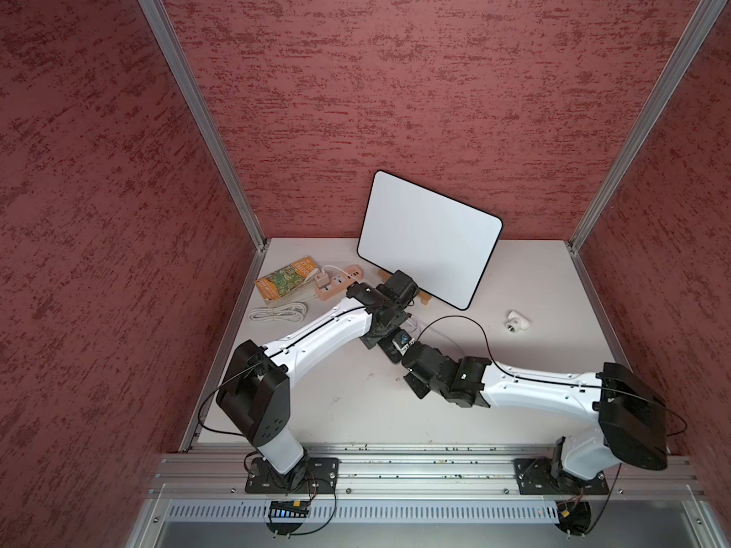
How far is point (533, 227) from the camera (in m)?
1.218
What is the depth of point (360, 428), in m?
0.825
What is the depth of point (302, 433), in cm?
81.9
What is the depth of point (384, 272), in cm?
106.9
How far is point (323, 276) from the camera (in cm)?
102.6
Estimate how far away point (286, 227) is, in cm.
122.3
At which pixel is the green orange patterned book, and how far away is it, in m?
(296, 281), 1.076 m
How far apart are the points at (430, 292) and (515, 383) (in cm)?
51.7
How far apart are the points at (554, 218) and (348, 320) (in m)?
0.947
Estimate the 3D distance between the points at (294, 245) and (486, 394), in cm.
91.9
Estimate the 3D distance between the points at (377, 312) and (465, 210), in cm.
44.4
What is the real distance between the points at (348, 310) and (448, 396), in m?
0.243
